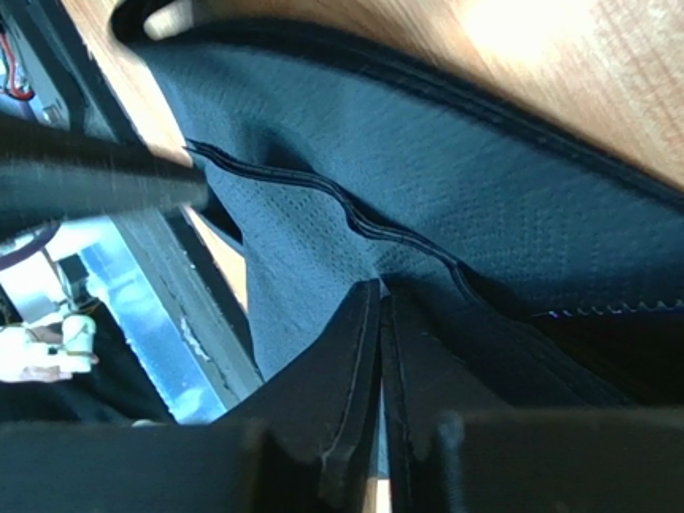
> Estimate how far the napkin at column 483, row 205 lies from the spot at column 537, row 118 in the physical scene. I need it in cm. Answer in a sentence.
Going straight from the spot at column 537, row 118 to the napkin at column 483, row 205 covers 1.8 centimetres.
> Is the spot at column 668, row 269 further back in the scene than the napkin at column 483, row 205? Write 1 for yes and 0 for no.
0
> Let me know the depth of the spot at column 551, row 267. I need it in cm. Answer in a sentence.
From the lens, the spot at column 551, row 267 is about 9.7 centimetres away.
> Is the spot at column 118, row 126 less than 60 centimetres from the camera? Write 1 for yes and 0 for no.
1
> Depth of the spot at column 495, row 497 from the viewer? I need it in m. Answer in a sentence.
In camera coordinates, the spot at column 495, row 497 has a depth of 0.032 metres.
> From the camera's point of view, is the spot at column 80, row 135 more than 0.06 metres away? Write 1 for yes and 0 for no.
1
